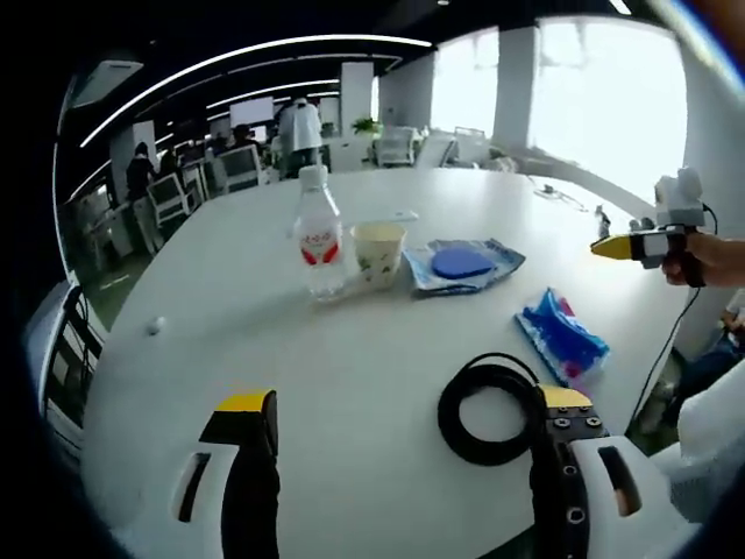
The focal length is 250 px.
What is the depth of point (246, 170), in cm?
195.3
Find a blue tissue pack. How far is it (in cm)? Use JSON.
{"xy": [573, 352], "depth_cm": 24.1}
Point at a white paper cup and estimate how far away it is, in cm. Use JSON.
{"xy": [378, 241], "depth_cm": 29.9}
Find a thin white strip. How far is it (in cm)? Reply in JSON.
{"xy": [317, 82], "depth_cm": 379.9}
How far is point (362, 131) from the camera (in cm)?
300.9
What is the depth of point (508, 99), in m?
2.05
